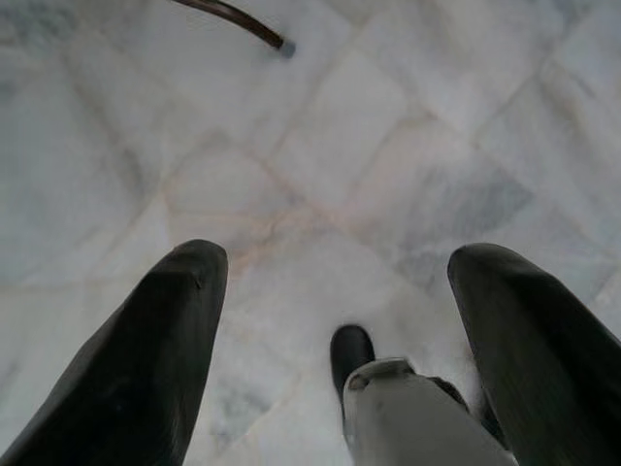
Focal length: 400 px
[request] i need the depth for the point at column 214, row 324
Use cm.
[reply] approx. 9.1 centimeters
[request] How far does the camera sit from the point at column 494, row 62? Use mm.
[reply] approx. 667 millimeters
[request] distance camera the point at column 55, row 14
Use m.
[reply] approx. 0.747 meters
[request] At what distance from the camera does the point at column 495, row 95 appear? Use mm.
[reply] approx. 663 millimeters
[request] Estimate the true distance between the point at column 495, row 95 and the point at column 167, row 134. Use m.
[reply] approx. 0.563 meters
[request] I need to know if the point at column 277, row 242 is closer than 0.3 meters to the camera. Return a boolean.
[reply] false
